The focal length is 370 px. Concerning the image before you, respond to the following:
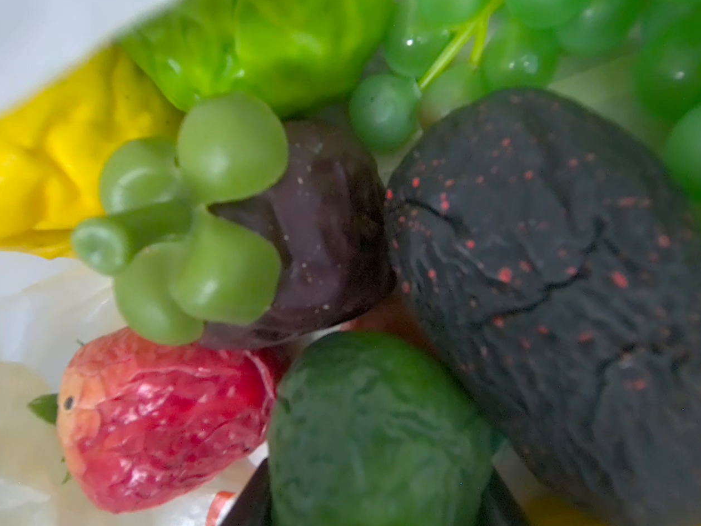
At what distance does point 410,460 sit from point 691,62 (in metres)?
0.084

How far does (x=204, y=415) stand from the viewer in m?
0.100

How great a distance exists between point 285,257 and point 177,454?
0.067 metres

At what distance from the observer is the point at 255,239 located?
0.066 m

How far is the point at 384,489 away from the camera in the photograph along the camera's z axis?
6.3cm

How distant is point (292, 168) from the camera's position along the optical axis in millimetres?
69

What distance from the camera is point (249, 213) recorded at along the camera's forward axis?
0.067 metres

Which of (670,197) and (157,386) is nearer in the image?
(670,197)

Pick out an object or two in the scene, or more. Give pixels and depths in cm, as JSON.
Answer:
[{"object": "dark avocado", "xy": [560, 312], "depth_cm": 5.5}, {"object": "strawberry", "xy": [162, 423], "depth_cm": 9.9}, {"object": "green cap", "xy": [232, 148], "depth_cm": 6.3}]

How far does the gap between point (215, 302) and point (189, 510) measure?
10.3 cm

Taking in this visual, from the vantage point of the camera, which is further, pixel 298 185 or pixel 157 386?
pixel 157 386

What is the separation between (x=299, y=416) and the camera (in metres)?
0.073

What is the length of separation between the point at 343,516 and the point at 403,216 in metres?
0.049

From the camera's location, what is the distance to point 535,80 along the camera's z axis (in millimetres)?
82

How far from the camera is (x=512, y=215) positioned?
5.7cm

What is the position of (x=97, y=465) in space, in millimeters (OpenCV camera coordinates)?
(-64, 48, 100)

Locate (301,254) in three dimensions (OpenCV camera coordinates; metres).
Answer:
(-0.009, -0.001, 0.070)

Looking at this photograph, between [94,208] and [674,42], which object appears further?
[94,208]
